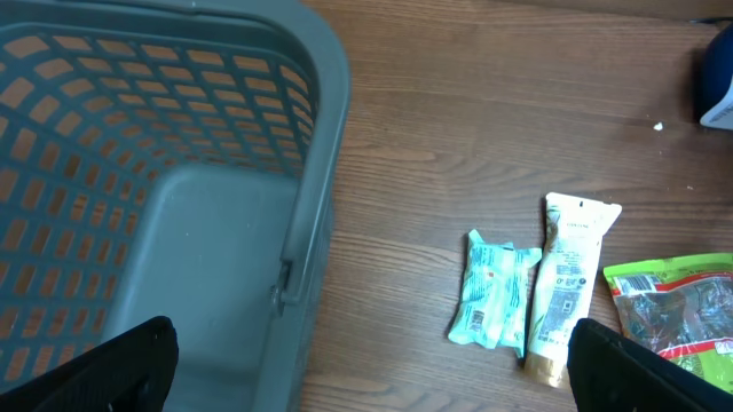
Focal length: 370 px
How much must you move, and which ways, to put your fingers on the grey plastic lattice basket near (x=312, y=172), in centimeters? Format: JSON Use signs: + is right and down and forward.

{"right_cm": -2.8, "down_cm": -0.6, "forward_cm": 10.5}

